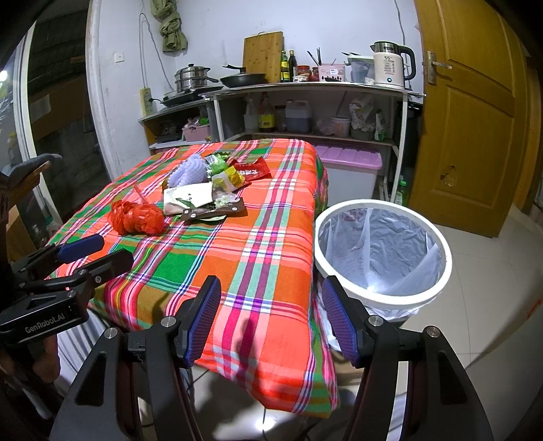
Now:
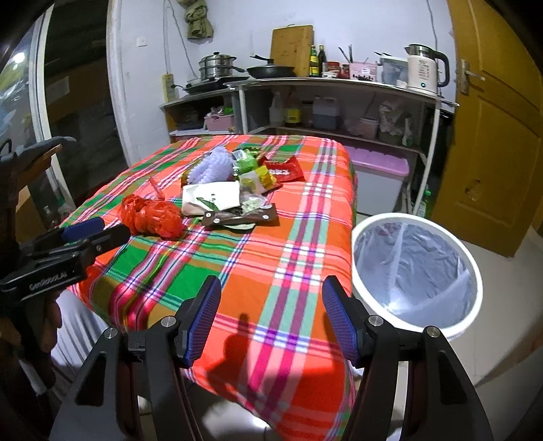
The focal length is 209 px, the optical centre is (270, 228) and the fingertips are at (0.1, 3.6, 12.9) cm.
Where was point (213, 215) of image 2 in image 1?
[190, 211]
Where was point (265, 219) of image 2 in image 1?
[234, 211]
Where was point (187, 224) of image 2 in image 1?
[168, 222]
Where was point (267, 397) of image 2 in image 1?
[239, 356]
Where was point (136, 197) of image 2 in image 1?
[123, 201]
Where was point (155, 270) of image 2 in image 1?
[143, 260]
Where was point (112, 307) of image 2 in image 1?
[107, 296]
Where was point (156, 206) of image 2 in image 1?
[142, 207]
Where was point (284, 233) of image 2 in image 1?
[251, 221]
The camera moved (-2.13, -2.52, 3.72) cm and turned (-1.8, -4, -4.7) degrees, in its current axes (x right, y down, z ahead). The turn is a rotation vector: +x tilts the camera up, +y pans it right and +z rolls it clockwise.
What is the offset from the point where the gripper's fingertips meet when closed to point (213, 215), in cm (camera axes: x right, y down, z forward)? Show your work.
Same point in image 1: (190, 211)
Lens distortion: too large to triangulate
Depth by eye ≈ 25.7 cm
Right of the camera ≈ -7.2 cm
Down from the camera ≈ -1.6 cm
Offset = (right, down, depth) - fingertips = (-7.2, -1.6, 25.7) - (0.1, 3.6, 12.9) = (-7.3, -5.2, 12.8) cm
Would closing now pinch that exact spot? no
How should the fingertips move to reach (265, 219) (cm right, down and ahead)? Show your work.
Same point in image 1: (234, 211)
Lens distortion: small
With the camera's turn undone = (234, 211) rotated by (1.8, 4, 4.7) degrees = (251, 202)
Parallax in y = 202 - 219 = -17 px
Pixels from centre = 202 - 228 = -26 px
Depth = (focal length × move down - pixels from centre × move ahead) / parallax = (209 × (-2.52) - (-26) × 3.72) / (-17) = (-526.68 - (-96.72)) / (-17) = -429.96 / (-17) = 25.3 cm
Right of the camera = (x - centre x) × depth / focal length = (265 - 270) × 25.3 / 209 = -0.6 cm
Down from the camera = (y - centre y) × depth / focal length = (219 - 228) × 25.3 / 209 = -1.1 cm
Offset = (right, down, depth) - fingertips = (-0.6, -1.1, 25.3) - (0.1, 3.6, 12.9) = (-0.7, -4.7, 12.4) cm
Would closing now pinch that exact spot? no
